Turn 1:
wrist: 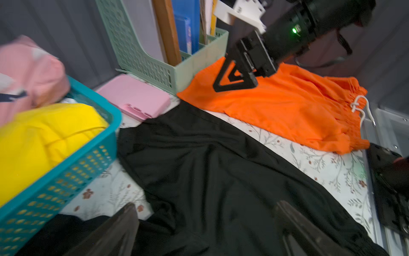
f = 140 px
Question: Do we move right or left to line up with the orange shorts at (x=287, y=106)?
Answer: right

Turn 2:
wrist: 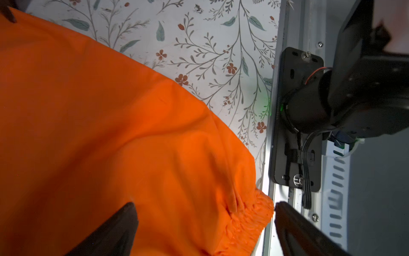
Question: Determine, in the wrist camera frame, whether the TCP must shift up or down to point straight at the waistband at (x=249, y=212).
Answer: down

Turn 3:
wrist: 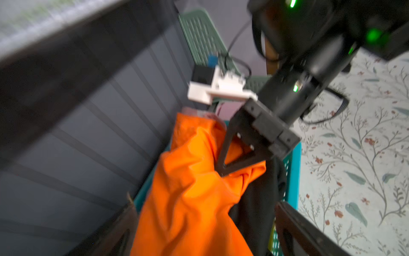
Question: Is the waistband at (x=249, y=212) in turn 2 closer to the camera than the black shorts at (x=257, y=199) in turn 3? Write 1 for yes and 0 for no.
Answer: 1

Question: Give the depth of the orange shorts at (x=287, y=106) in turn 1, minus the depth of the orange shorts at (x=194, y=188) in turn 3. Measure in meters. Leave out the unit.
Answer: 0.27

